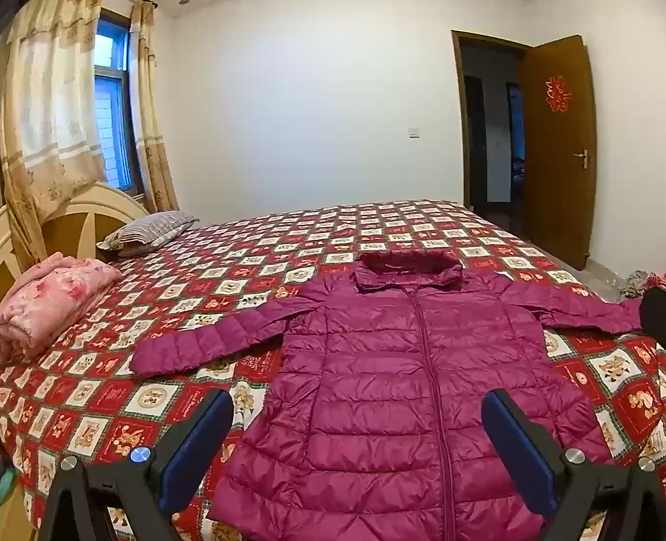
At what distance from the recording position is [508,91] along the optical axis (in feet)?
10.448

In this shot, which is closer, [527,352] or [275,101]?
[527,352]

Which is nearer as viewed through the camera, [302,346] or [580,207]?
[302,346]

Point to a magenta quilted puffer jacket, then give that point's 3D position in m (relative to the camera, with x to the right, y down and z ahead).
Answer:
(412, 406), at (0.087, 0.150, 0.299)

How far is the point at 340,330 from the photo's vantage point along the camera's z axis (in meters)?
0.473

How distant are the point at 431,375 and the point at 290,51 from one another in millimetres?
2591

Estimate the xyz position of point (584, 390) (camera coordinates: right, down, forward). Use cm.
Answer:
(33.1, 14.9, 26.8)

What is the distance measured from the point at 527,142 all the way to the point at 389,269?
2707 mm

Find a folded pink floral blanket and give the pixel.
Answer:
(46, 304)

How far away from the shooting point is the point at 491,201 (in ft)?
12.625

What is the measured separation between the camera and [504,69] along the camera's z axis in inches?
120.40

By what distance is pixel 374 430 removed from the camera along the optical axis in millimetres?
282

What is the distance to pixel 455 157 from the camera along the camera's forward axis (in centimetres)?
231.0

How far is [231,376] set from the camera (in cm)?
42.0

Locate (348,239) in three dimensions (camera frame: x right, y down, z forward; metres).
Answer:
(0.050, -0.103, 1.000)

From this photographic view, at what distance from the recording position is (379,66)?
203.5cm

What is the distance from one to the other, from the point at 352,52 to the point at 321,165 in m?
1.031

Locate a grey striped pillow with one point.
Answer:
(148, 231)

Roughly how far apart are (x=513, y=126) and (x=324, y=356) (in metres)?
4.492

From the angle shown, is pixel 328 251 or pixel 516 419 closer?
pixel 516 419
